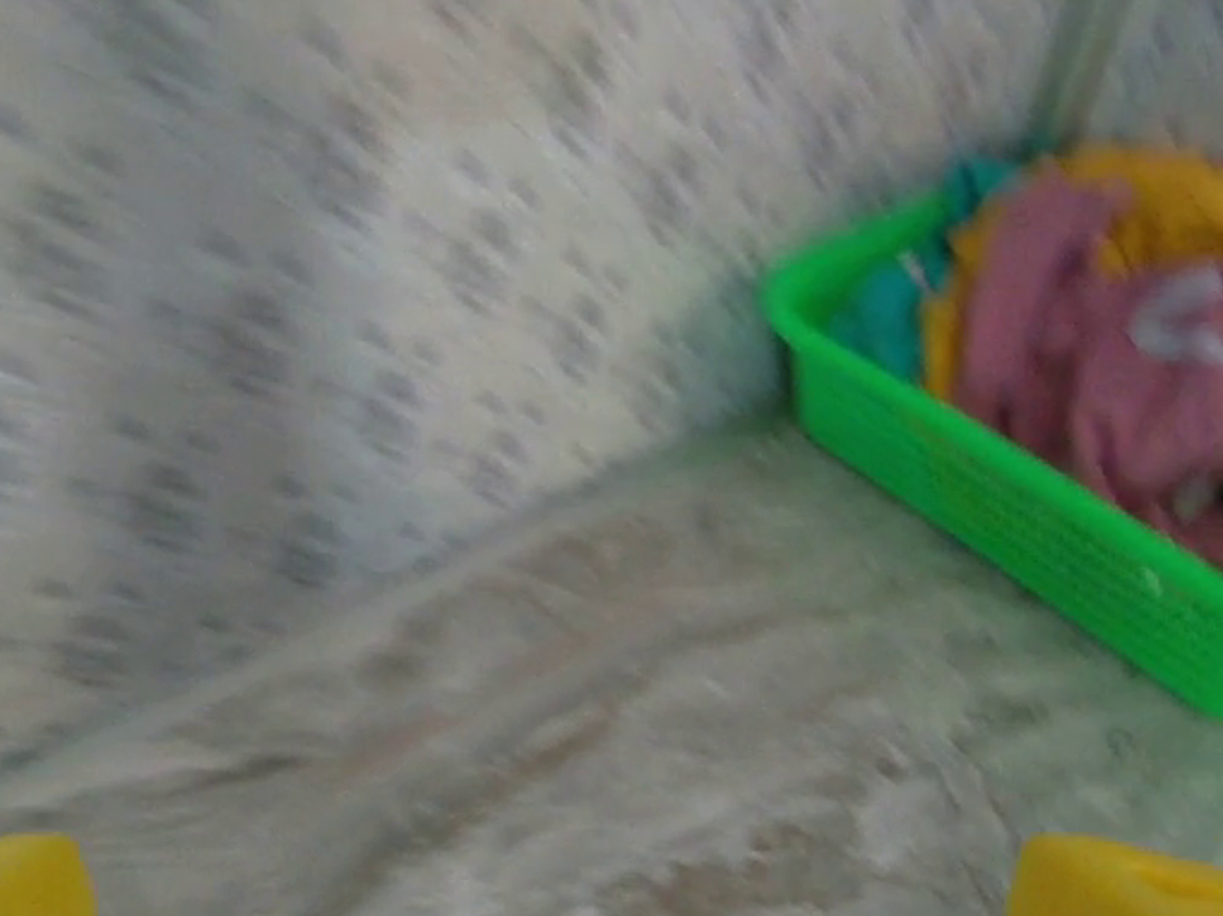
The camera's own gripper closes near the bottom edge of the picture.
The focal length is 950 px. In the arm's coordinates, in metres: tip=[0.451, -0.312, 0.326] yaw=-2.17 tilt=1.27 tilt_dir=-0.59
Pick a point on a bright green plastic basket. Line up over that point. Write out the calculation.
Bright green plastic basket: at (1212, 640)
Where the gripper would land: below the image
Offset right in the image ≈ 0.282 m
Offset up in the image ≈ 0.223 m
Image right, in the arm's axes = (cos(yaw), sin(yaw)) = (cos(-2.17), sin(-2.17)) = (-0.564, -0.826)
Image up, in the arm's axes = (-sin(yaw), cos(yaw)) = (0.826, -0.564)
Move = offset right × image right + offset up × image up = 0.282 × (-0.564, -0.826) + 0.223 × (0.826, -0.564) = (0.025, -0.359) m
New position = tip + move = (0.451, -0.312) + (0.025, -0.359) = (0.476, -0.671) m
Distance to move = √(0.025² + (-0.359)²) = 0.360 m
Lined up before the move (within 0.02 m)? 0.360 ≥ 0.02, so no
